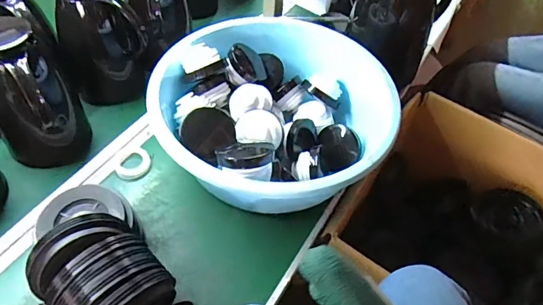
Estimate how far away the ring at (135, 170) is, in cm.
69.8
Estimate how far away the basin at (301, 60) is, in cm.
69.2
